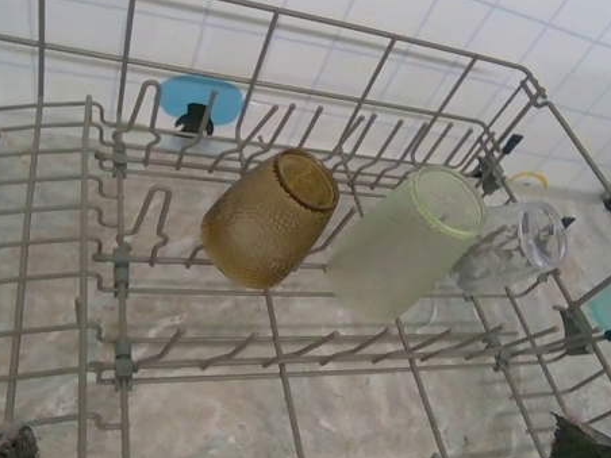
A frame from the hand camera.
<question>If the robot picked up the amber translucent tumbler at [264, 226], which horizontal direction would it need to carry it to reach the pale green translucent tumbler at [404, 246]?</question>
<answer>Right</answer>
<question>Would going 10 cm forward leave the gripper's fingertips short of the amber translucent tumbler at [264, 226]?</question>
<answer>Yes</answer>
